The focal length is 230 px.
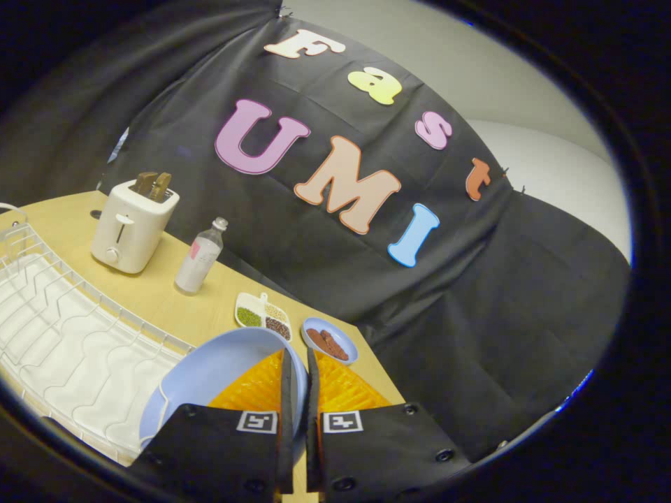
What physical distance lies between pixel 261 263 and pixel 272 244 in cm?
9.1

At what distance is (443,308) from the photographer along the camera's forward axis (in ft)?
3.583

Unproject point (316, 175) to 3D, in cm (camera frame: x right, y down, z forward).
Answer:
(-6.3, -32.1, 79.5)

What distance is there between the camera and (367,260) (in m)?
0.932

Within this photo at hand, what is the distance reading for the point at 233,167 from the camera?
2.297 ft

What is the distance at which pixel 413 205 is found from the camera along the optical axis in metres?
0.947

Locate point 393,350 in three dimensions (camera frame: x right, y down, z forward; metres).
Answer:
(0.332, 0.598, 1.100)

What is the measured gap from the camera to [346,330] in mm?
820

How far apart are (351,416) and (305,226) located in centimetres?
79.7

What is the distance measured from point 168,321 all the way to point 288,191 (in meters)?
0.627

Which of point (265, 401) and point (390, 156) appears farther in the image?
point (390, 156)

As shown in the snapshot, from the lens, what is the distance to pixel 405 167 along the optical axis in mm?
901

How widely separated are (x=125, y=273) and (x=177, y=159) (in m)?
0.554

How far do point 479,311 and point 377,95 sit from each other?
126.4 cm

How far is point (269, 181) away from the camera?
75.3 centimetres

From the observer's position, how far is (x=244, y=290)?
61.0 cm

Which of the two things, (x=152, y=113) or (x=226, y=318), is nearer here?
(x=226, y=318)

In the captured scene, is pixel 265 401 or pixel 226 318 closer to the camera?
pixel 265 401

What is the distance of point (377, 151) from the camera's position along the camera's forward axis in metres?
0.847

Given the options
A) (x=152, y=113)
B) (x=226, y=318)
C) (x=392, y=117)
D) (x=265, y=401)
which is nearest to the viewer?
(x=265, y=401)

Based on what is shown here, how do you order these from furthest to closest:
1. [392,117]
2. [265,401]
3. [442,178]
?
[442,178], [392,117], [265,401]

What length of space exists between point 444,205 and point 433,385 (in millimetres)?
1004

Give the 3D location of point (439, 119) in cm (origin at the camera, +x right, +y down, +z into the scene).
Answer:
(57.5, -78.6, 91.0)
